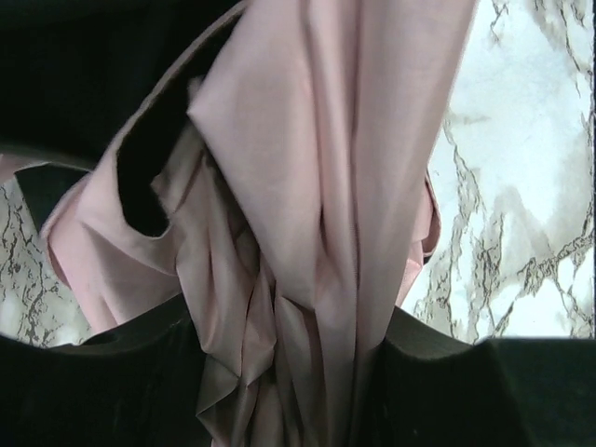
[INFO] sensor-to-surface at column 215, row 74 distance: 2.6 inches
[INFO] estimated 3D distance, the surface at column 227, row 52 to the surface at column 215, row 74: 0.2 inches
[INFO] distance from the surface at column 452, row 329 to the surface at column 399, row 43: 5.7 inches
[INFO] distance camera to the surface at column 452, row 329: 6.7 inches
